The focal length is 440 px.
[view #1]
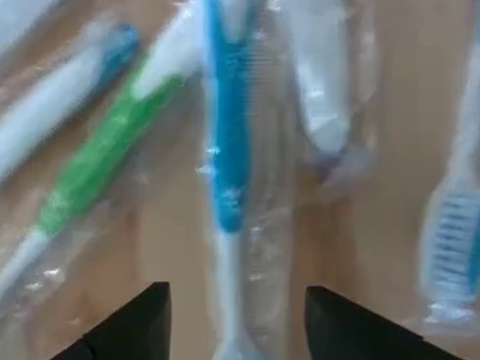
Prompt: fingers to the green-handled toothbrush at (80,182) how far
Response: Around 59 mm to the green-handled toothbrush at (80,182).

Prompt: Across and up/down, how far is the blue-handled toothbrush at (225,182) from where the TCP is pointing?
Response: Just 3 mm to the left and 26 mm up.

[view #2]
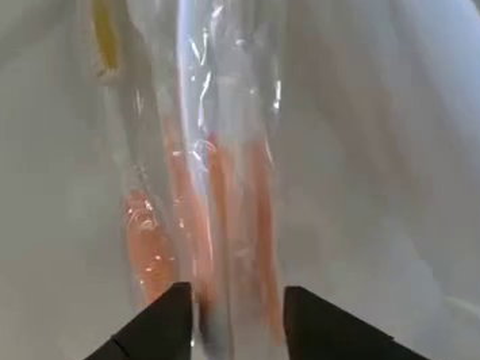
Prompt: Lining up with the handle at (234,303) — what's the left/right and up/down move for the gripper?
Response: Move 0 mm to the left and 5 mm down.

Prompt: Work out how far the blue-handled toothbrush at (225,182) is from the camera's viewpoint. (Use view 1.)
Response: I'd estimate 120 mm.

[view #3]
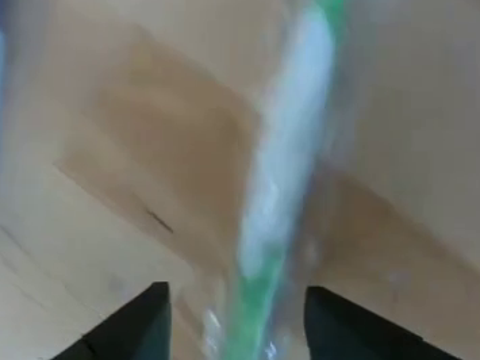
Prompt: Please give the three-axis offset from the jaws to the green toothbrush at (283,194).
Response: The move is 11 mm to the right, 26 mm up and 7 mm forward.

